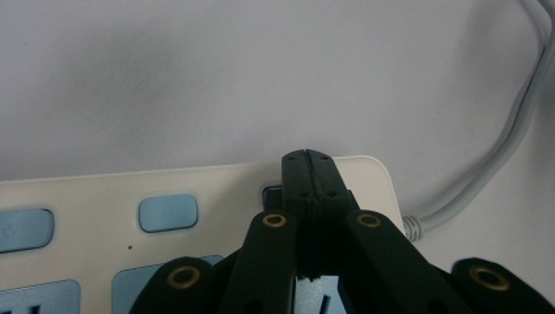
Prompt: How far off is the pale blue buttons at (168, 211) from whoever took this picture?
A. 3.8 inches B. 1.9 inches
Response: A. 3.8 inches

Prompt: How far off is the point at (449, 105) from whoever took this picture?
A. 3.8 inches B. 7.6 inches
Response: B. 7.6 inches

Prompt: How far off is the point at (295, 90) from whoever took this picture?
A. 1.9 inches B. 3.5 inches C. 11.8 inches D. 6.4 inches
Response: D. 6.4 inches

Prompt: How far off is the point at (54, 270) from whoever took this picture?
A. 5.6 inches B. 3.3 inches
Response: B. 3.3 inches

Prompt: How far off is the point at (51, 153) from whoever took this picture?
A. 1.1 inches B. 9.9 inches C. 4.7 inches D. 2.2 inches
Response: C. 4.7 inches

